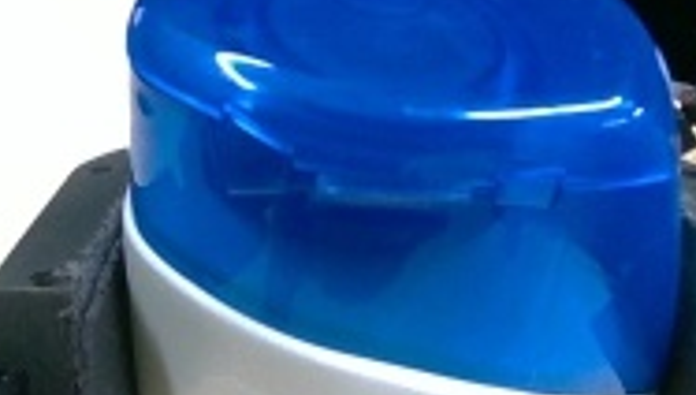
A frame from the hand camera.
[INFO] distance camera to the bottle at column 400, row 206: 6.5cm
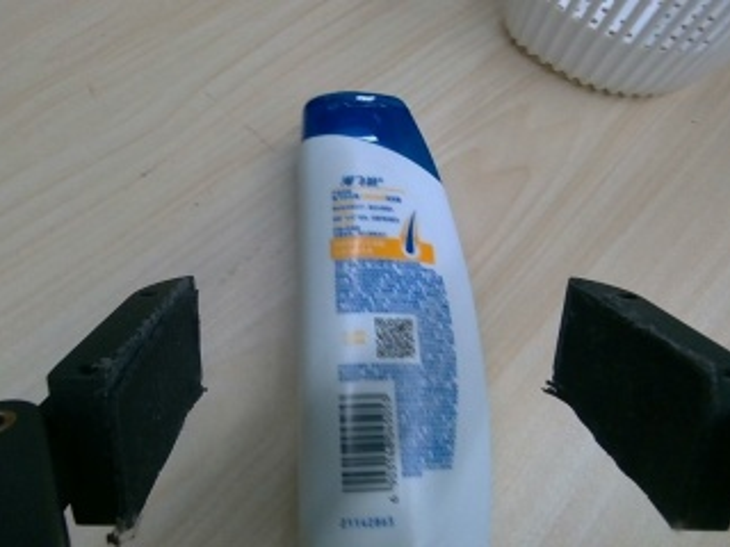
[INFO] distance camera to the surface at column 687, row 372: 7.1cm
